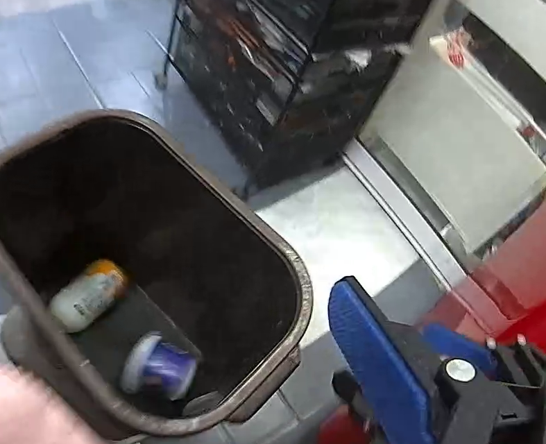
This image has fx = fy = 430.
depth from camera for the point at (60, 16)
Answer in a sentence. The point at (60, 16) lies at roughly 123.5 centimeters from the camera.
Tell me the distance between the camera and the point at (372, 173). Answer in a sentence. The distance from the camera to the point at (372, 173) is 120.3 centimeters.
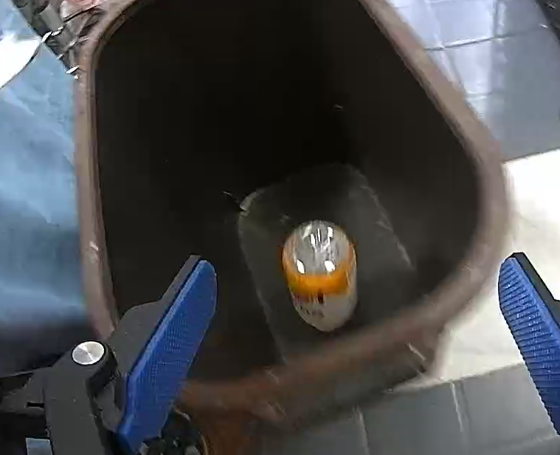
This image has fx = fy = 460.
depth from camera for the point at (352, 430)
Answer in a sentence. The point at (352, 430) lies at roughly 63.9 centimeters from the camera.
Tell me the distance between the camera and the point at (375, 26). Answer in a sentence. The distance from the camera to the point at (375, 26) is 24.6 centimeters.
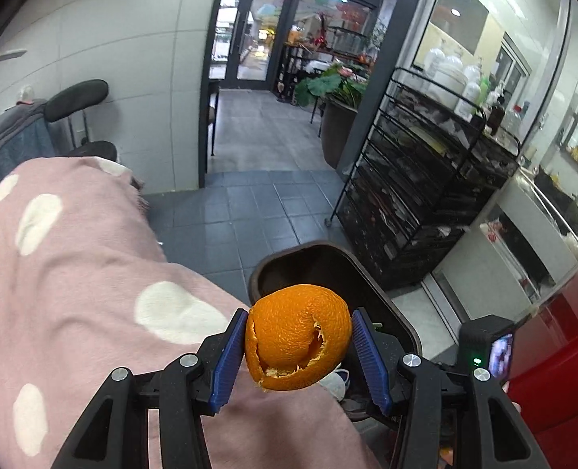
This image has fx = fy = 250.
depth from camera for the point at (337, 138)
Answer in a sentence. The point at (337, 138) lies at roughly 185.1 centimeters from the camera.
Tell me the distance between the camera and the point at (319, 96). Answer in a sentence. The distance from the camera to the point at (319, 96) is 171.6 centimeters.
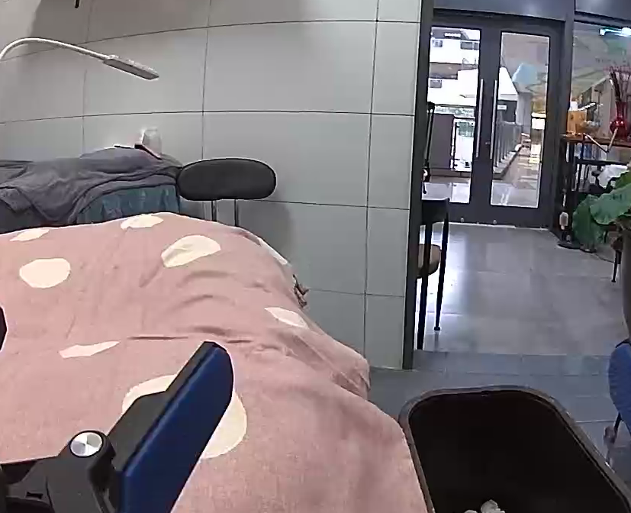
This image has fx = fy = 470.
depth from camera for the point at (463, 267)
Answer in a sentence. The point at (463, 267) lies at roughly 317.9 centimeters from the camera.
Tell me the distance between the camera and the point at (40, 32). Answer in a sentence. The distance from the camera to the point at (40, 32) is 168.7 centimeters.
